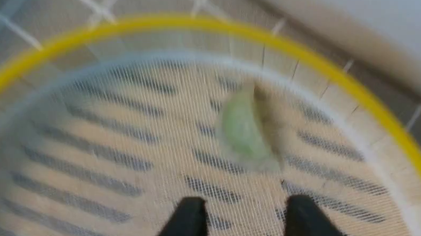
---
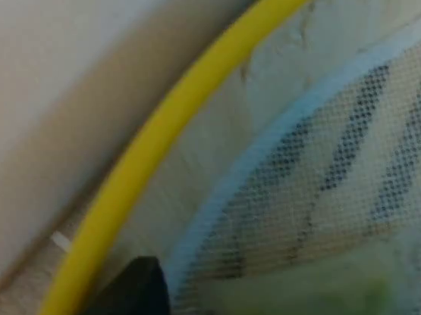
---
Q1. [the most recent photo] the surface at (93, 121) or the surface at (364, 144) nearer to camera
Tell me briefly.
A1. The surface at (364, 144) is nearer.

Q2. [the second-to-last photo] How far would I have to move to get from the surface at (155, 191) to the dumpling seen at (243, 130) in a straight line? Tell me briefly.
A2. Just about 0.059 m.

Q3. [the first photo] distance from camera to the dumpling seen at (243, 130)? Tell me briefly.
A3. Around 0.268 m.

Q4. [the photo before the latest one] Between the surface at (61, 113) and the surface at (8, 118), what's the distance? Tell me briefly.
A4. Close to 0.028 m.

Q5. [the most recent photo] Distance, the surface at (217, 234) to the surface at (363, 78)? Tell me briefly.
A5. 0.052 m or so.

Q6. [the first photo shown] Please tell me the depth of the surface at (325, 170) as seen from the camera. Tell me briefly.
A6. About 0.257 m from the camera.

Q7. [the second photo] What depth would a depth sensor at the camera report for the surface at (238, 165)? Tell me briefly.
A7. Estimated at 0.157 m.

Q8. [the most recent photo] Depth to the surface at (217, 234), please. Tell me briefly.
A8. I'd estimate 0.154 m.

